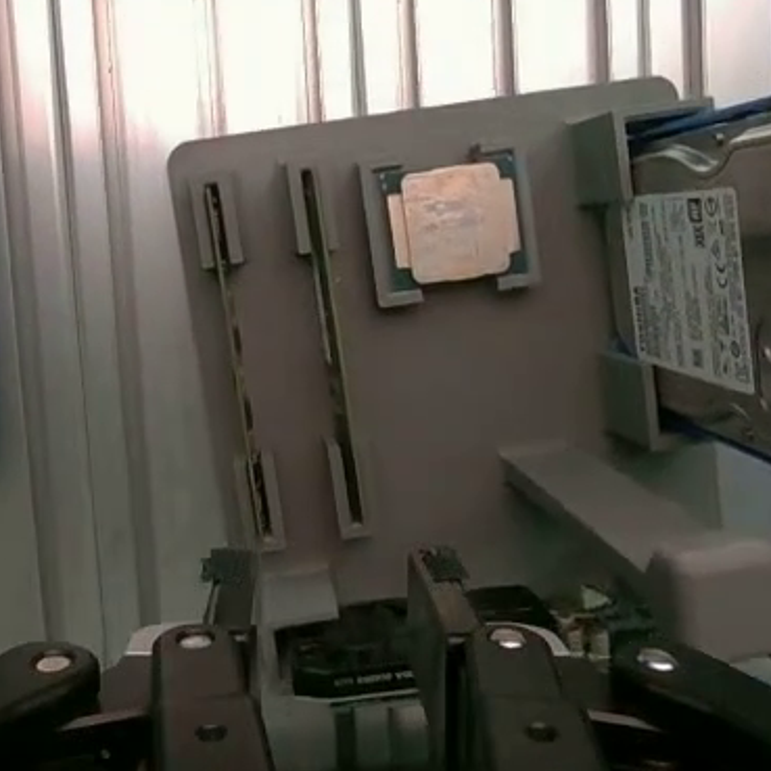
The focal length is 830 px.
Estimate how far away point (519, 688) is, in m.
0.091
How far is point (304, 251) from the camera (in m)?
0.303
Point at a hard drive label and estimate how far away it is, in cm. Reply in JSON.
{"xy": [682, 237], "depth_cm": 26.8}
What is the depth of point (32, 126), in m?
0.325
